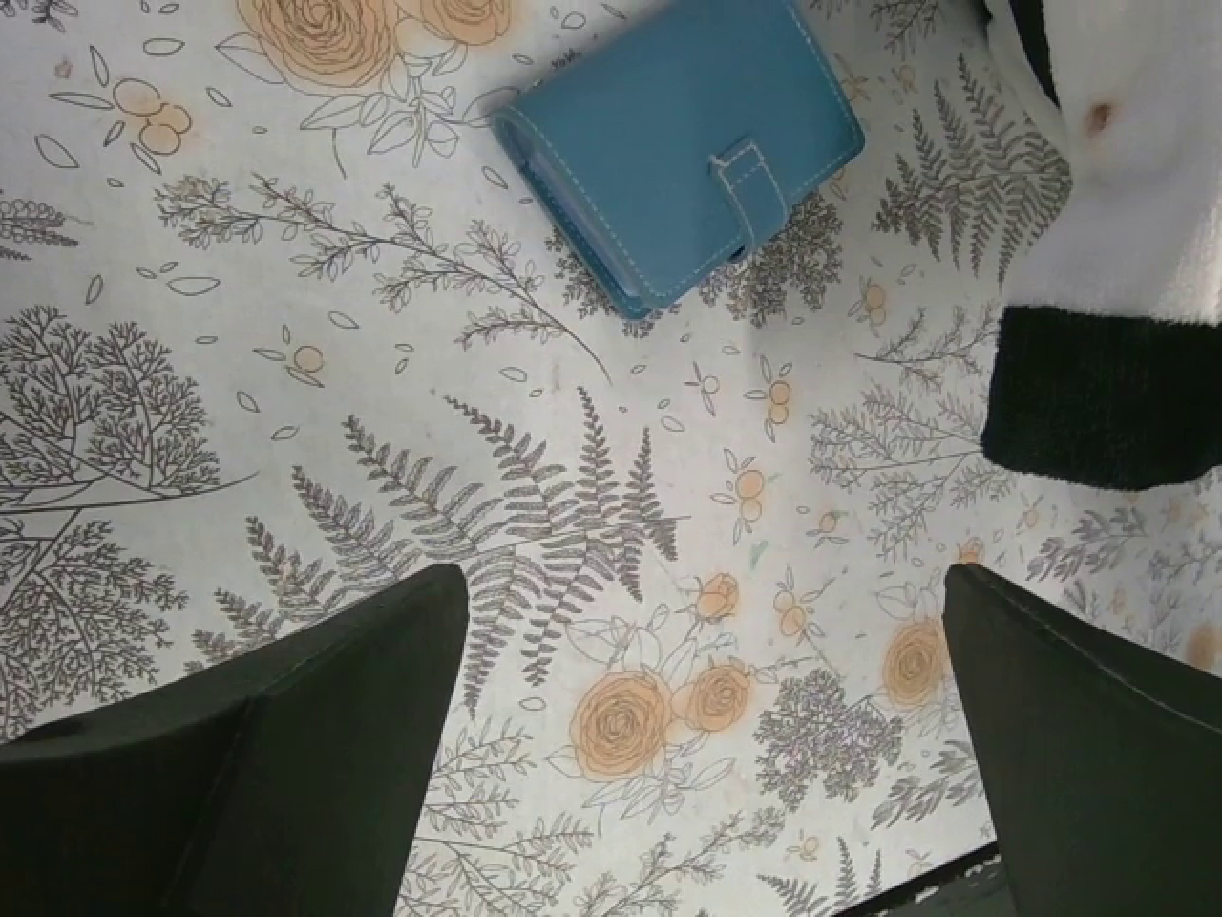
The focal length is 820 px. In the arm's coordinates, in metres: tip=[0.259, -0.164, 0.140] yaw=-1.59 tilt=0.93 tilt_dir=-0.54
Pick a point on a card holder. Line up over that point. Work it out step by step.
Card holder: pixel (673, 142)
Where the gripper would land: (483, 490)
Offset right in the picture ≈ 0.051 m
Offset up in the picture ≈ 0.106 m
Picture right, in the arm's axes = (cos(yaw), sin(yaw)) = (cos(-1.59), sin(-1.59)) = (-0.019, -1.000)
Picture up, in the arm's axes = (-sin(yaw), cos(yaw)) = (1.000, -0.019)
Move = offset right · picture right + offset up · picture up = 0.051 · (-0.019, -1.000) + 0.106 · (1.000, -0.019) = (0.105, -0.053) m
Goal = tip + move = (0.259, -0.164) + (0.105, -0.053) = (0.364, -0.217) m
Length of the move = √(0.105² + (-0.053)²) = 0.118 m
Lined up before moving (within 0.02 m)? 0.118 ≥ 0.02, so no
